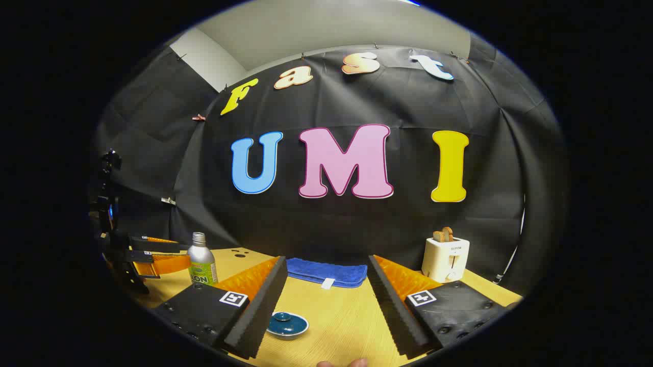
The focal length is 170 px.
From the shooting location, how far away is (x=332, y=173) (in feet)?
2.17

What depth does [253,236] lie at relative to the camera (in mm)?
798

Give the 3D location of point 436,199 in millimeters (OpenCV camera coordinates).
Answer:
(409, 49, 516)

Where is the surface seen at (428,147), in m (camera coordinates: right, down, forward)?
(0.392, -0.180, 0.528)

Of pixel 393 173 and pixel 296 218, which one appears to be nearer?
pixel 393 173

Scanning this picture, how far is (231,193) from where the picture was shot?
0.85m

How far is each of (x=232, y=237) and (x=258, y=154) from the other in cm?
59.9

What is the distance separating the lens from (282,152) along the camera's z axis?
750mm

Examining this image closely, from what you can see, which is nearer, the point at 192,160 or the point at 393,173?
the point at 393,173

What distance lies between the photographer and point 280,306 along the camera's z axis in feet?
1.02

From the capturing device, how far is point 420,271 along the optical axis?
0.52 m

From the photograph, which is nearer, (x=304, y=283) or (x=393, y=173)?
(x=304, y=283)

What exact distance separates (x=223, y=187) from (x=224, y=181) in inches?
1.92

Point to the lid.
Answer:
[287,324]

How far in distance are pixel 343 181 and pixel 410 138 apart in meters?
0.34

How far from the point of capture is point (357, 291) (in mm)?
423

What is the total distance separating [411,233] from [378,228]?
13.6cm

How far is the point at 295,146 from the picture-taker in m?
0.73
